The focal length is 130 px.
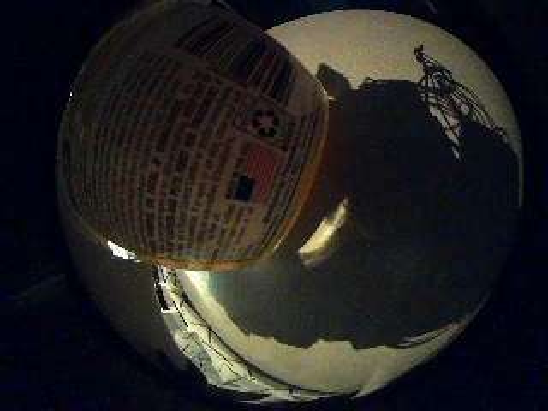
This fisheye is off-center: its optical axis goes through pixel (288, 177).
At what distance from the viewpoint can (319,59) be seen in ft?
0.228

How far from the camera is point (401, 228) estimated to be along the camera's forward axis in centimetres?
3.5

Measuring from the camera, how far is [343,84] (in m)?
0.059

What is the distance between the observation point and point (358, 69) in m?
0.054
